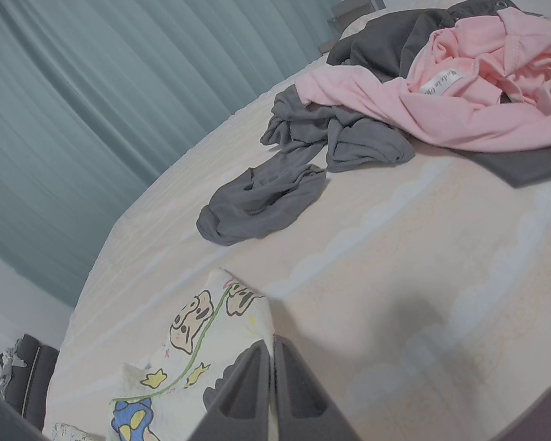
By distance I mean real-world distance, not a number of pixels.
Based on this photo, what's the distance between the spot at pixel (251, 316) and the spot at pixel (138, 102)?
133.2 cm

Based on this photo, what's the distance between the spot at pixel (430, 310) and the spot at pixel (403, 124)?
13.0 cm

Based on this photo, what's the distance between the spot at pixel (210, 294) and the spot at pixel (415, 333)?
12.5 cm

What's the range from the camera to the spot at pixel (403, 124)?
13.2 cm

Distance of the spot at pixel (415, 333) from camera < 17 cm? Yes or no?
yes

